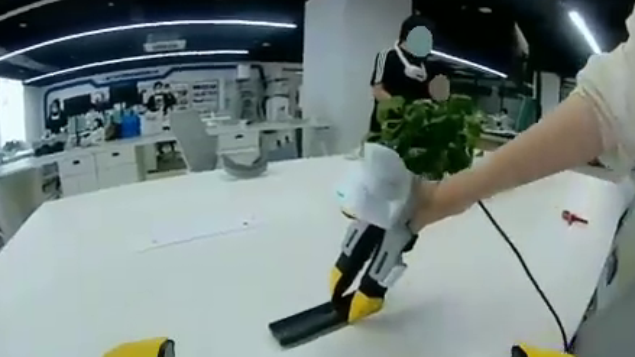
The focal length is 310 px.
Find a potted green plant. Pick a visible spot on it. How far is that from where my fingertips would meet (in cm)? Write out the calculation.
Where the fingertips would meet: pixel (339, 312), depth ≈ 12.4 cm
Potted green plant: pixel (434, 136), depth ≈ 78.8 cm
Ahead = object depth - fingertip depth = 78.8 - 12.4 = 66.4 cm
Right of the fingertips ≈ 24.2 cm
Down from the fingertips ≈ -20.7 cm
Distance = √(ahead² + right² + down²) = √(66.4² + 24.2² + (-20.7)²) = 73.6 cm
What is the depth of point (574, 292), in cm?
36.4
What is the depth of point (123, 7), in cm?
259.9
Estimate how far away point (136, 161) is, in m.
2.067
